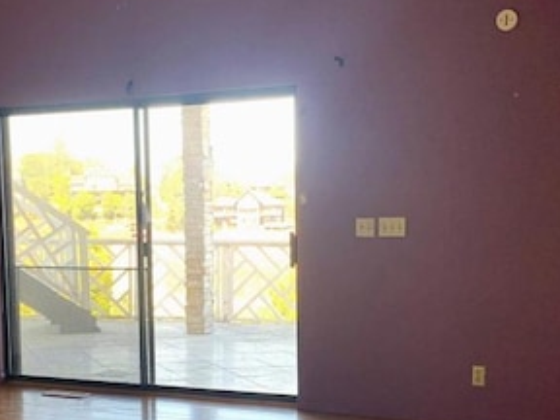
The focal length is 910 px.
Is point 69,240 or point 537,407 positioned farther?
point 69,240

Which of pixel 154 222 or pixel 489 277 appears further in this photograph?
pixel 154 222

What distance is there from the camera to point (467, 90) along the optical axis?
205 inches

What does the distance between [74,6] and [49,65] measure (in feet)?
1.40

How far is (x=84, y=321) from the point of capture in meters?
6.44

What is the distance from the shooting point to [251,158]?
600 centimetres

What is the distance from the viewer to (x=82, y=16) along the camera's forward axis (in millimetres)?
6151

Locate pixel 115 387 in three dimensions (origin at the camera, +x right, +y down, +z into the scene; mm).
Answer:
(-1148, 1241, 6201)

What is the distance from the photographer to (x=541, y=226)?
505 cm

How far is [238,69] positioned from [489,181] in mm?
1687

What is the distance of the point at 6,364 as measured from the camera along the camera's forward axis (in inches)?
256

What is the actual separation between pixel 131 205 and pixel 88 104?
745 mm

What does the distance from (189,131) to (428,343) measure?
213cm

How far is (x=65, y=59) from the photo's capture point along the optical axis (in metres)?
6.20

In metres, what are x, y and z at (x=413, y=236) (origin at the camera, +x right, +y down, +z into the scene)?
(0.76, 0.16, 5.33)

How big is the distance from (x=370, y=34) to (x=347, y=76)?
0.89 ft

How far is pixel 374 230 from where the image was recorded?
17.8 ft

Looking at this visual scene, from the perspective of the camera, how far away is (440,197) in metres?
5.27

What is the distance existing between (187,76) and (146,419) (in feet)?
7.14

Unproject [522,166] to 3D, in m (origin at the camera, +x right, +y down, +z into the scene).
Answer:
(1.31, -0.23, 5.09)

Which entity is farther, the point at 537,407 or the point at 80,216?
the point at 80,216
